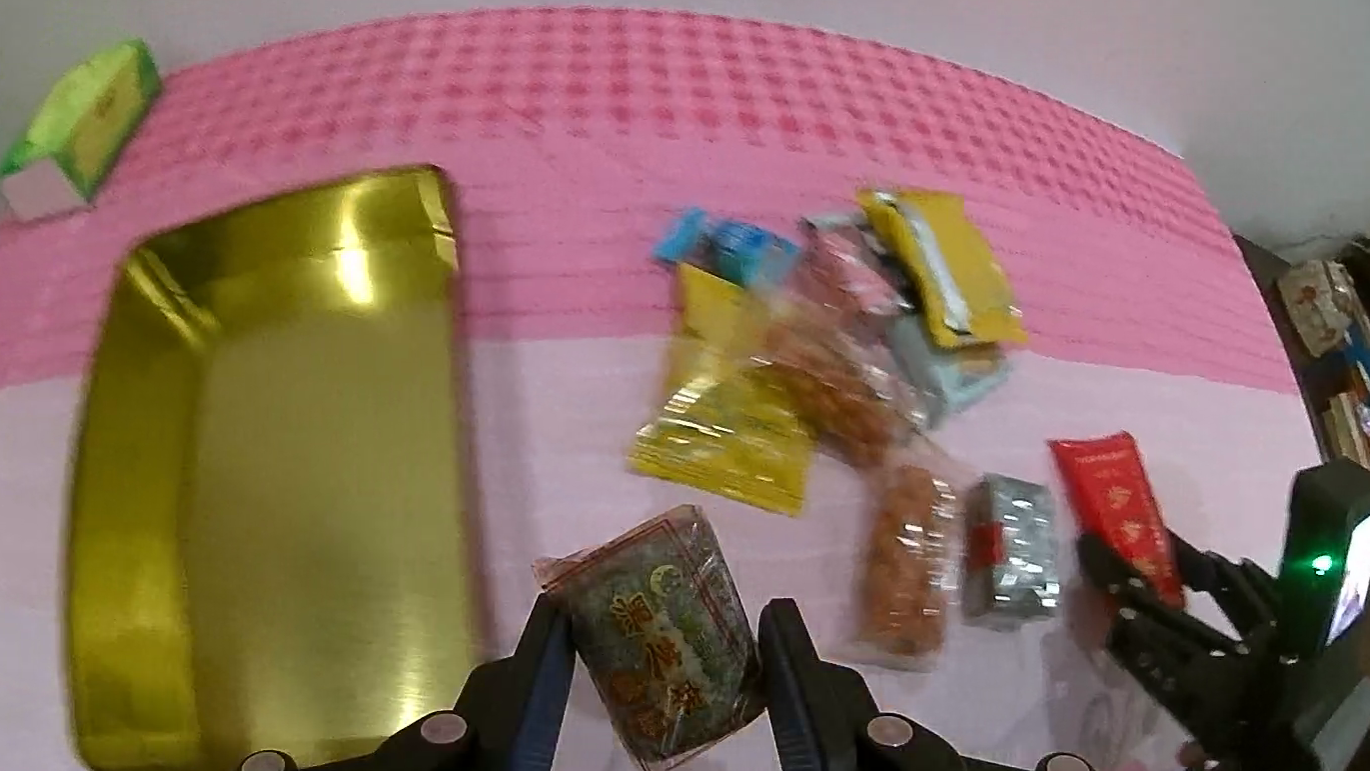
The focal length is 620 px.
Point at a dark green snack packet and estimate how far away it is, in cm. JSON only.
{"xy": [651, 605], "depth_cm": 10.9}
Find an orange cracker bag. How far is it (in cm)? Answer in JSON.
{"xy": [905, 565], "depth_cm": 21.9}
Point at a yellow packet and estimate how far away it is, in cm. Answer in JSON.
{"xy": [725, 425], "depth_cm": 24.9}
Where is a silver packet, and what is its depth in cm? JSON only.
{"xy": [1010, 560], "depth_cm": 22.7}
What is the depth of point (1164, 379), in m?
0.32
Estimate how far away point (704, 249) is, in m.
0.28
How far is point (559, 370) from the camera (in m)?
0.26
